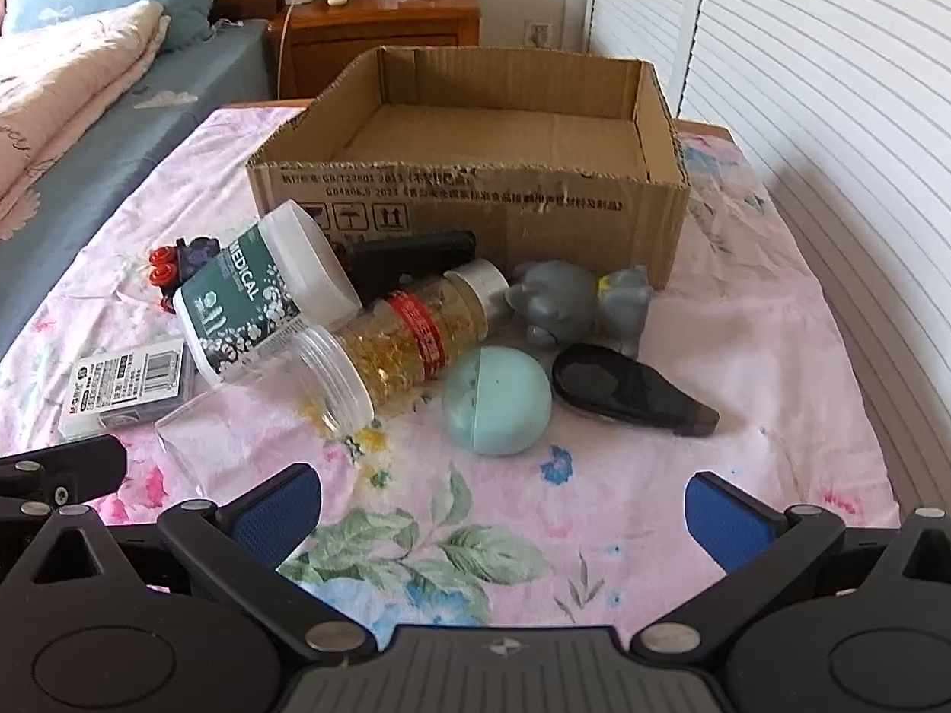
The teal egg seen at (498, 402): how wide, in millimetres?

roughly 52 mm

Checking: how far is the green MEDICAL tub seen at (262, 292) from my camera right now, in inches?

Maybe 9.9 in.

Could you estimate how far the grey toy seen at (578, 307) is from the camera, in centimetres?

About 28.1 cm from the camera.

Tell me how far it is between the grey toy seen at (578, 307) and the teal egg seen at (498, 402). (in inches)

Somewhere around 2.6 in.

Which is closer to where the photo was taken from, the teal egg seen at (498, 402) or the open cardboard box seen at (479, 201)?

The teal egg.

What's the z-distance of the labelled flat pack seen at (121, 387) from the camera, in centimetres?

That's 26.3 cm.

